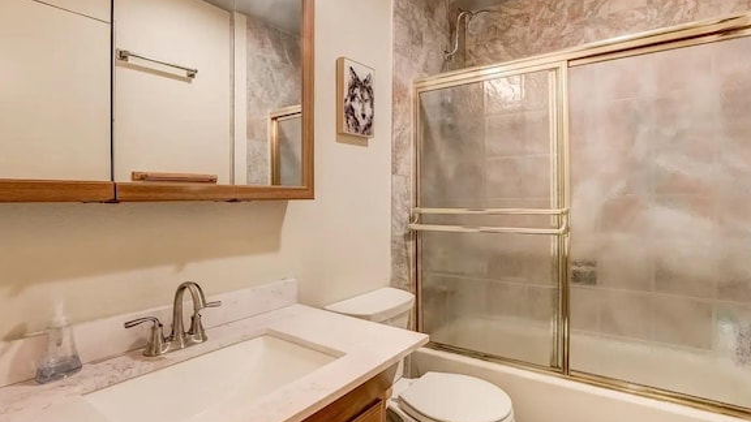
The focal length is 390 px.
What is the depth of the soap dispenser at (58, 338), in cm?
84.4
